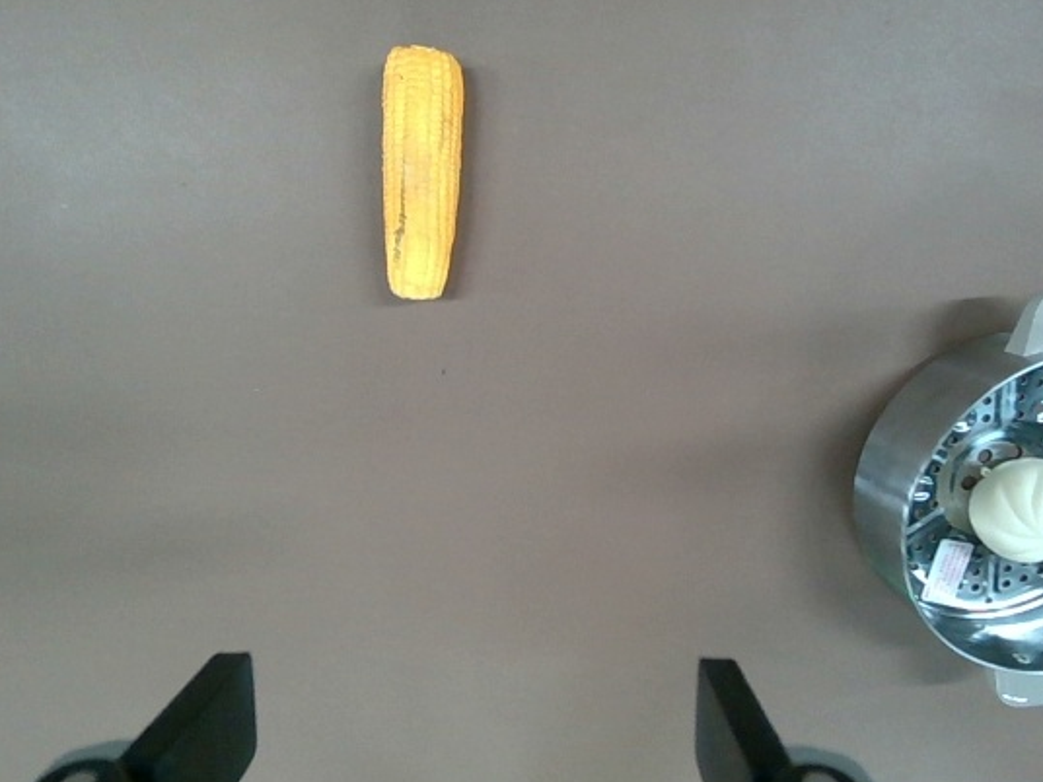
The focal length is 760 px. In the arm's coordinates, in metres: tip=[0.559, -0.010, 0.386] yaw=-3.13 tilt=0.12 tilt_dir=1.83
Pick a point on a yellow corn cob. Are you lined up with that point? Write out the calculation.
Yellow corn cob: at (421, 96)
Going straight down, the gripper lands at: (495, 362)
Offset right in the image ≈ -0.040 m
Offset up in the image ≈ 0.172 m
Image right, in the arm's axes = (cos(yaw), sin(yaw)) = (cos(-3.13), sin(-3.13)) = (-1.000, -0.012)
Image up, in the arm's axes = (-sin(yaw), cos(yaw)) = (0.012, -1.000)
Move = offset right × image right + offset up × image up = -0.040 × (-1.000, -0.012) + 0.172 × (0.012, -1.000) = (0.042, -0.172) m
Goal = tip + move = (0.559, -0.010) + (0.042, -0.172) = (0.601, -0.182) m
Length of the move = √(0.042² + (-0.172)²) = 0.177 m
Lined up (within 0.02 m)? 0.177 ≥ 0.02, so no
